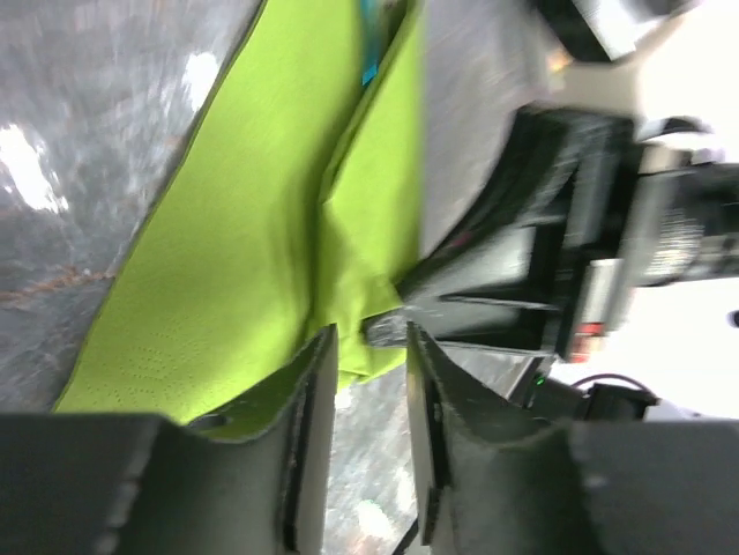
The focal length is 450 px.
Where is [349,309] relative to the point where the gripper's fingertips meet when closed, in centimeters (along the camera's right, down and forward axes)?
(-0.9, -0.6, 3.7)

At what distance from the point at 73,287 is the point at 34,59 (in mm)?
49

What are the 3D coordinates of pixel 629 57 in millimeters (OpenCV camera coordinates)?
(96, -84, 169)

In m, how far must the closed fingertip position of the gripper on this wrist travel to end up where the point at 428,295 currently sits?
0.050

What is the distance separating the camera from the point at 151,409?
0.133m

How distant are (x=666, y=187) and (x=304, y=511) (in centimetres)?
16.8

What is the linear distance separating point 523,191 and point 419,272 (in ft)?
0.178

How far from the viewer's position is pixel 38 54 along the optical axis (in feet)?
0.295

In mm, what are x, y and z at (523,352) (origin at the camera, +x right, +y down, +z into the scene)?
(65, 32, 200)

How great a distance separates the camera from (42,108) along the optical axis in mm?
92

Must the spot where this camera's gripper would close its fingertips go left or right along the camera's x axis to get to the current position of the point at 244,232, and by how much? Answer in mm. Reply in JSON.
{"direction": "left", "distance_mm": 40}

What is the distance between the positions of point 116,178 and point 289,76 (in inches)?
2.47

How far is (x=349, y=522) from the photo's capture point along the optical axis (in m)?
0.263

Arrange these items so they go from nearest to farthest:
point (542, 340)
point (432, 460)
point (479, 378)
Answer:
point (432, 460), point (542, 340), point (479, 378)

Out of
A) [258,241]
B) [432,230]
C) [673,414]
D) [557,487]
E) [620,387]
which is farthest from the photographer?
[620,387]

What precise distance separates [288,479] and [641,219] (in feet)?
0.508

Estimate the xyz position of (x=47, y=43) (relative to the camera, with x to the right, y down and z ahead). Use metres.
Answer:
(-0.066, -0.048, 0.091)

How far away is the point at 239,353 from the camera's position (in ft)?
0.514

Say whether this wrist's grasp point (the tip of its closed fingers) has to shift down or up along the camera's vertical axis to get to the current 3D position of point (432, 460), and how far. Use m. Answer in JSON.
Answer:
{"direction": "down", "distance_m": 0.017}

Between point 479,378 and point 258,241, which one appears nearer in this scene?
point 258,241

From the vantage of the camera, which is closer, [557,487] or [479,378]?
[557,487]

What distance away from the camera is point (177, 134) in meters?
0.118

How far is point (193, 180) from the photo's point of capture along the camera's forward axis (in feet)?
0.409

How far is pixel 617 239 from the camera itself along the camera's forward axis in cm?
17.4

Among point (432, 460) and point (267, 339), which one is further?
point (267, 339)

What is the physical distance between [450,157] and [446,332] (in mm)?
102

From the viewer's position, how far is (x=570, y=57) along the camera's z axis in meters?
0.195
